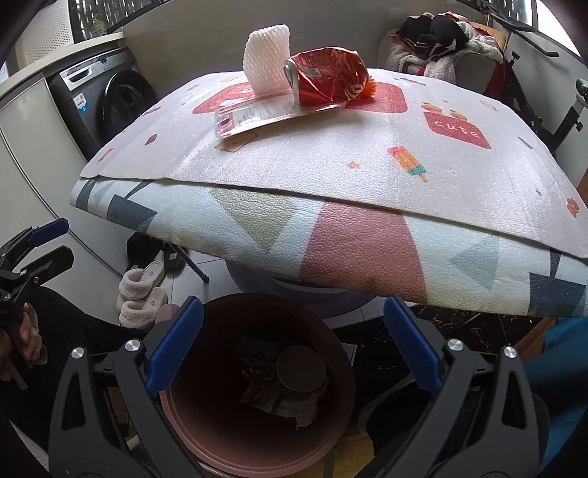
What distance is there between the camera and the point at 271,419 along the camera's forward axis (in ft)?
0.96

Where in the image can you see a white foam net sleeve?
(266, 59)

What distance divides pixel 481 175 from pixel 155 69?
1430 millimetres

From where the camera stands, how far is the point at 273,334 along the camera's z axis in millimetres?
367

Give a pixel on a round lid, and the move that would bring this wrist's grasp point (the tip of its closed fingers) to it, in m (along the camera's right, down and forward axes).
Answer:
[302, 368], offset (0.013, 0.190, 0.208)

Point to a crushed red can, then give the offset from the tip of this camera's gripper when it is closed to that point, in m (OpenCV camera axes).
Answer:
(327, 79), offset (0.041, -0.233, 0.105)

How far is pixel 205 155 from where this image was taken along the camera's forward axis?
234 mm

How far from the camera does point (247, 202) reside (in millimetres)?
179

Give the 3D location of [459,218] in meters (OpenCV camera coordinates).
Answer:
(0.126, -0.013, 0.138)

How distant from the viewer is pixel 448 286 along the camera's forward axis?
0.12m

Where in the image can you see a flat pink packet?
(265, 114)

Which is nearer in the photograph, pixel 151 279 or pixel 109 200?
pixel 109 200

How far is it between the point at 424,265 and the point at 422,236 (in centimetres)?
2.1

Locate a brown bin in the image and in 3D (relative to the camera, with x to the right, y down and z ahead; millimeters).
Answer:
[257,416], at (-65, 320, 302)

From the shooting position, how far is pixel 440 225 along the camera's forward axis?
0.14m

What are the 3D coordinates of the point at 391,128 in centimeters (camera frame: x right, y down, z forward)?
(11.2, -12.3, 22.3)

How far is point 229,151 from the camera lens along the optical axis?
0.23 metres

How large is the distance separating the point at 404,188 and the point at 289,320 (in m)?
0.23

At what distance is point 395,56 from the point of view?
0.78 meters

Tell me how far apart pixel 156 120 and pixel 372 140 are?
0.44 meters

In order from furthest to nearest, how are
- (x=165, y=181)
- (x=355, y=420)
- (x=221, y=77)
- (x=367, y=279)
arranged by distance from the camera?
(x=221, y=77) > (x=355, y=420) > (x=165, y=181) > (x=367, y=279)

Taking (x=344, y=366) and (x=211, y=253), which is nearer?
(x=211, y=253)
